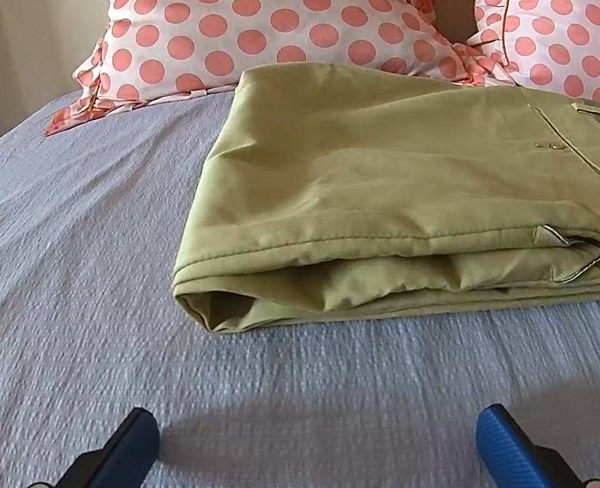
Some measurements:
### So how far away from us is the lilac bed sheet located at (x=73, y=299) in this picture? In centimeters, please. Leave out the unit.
15.4

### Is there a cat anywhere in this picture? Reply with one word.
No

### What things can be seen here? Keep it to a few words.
Pillows, folded green garment, bed sheet, gripper tips

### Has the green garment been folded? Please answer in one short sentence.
Yes, the green garment is folded.

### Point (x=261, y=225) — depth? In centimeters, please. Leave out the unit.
12.9

